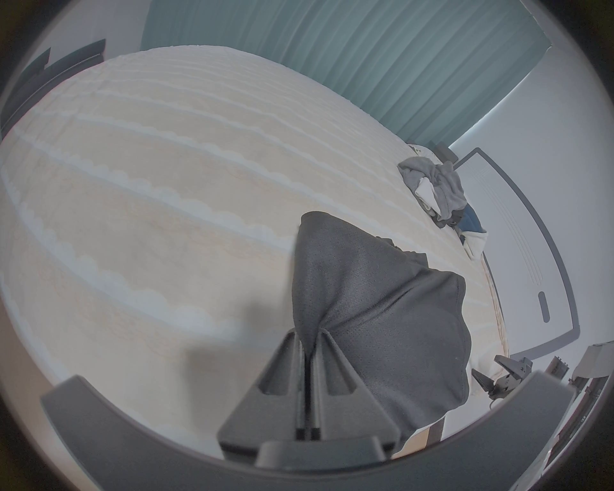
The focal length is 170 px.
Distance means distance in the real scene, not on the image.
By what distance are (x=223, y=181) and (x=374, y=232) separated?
188mm

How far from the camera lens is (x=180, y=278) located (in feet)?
0.297

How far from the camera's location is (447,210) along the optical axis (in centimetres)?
35.2

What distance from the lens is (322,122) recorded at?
33.6 centimetres

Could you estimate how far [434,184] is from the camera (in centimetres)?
39.5

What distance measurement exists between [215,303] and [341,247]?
0.107 metres

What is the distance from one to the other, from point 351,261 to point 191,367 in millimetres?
141

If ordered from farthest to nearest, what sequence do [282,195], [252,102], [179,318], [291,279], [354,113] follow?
[354,113] → [252,102] → [282,195] → [291,279] → [179,318]

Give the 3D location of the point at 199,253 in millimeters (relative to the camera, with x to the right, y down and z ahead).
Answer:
(-74, 5, 103)

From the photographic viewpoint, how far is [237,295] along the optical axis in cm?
10.4

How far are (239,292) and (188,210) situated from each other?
0.075 meters

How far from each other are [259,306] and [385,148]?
2.125ft

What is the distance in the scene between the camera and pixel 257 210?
0.143 m

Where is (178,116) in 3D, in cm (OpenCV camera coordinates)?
(-16.5, -16.8, 14.8)

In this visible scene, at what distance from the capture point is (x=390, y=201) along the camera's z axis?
291 mm

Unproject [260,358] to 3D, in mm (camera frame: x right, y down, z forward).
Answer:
(-29, 71, 91)

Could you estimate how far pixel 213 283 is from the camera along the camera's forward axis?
0.100 metres

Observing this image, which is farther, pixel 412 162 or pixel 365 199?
pixel 412 162

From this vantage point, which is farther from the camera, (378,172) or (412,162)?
(412,162)

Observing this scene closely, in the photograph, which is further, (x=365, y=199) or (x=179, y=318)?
(x=365, y=199)

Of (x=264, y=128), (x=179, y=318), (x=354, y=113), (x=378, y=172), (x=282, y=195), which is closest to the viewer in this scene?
(x=179, y=318)

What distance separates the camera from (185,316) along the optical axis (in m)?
0.082

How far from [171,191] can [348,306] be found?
0.170 m
